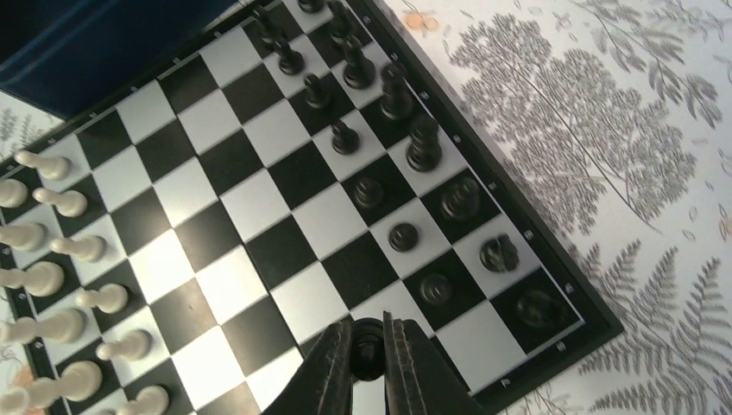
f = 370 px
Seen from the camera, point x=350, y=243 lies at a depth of eight inches.
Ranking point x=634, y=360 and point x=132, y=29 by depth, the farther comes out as point x=132, y=29.
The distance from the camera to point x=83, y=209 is nine inches.
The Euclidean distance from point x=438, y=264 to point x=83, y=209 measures eight inches.
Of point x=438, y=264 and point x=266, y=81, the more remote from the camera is point x=266, y=81.
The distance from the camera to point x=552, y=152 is eight inches.
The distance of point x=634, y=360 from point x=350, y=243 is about six inches.
